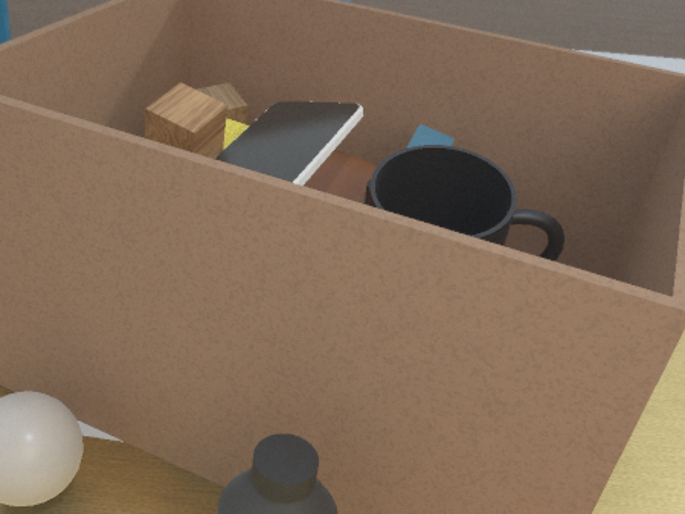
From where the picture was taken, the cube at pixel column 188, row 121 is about 48.8 centimetres away.
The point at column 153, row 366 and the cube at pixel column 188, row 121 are 15.4 centimetres apart.
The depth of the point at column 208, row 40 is 67.6 centimetres.
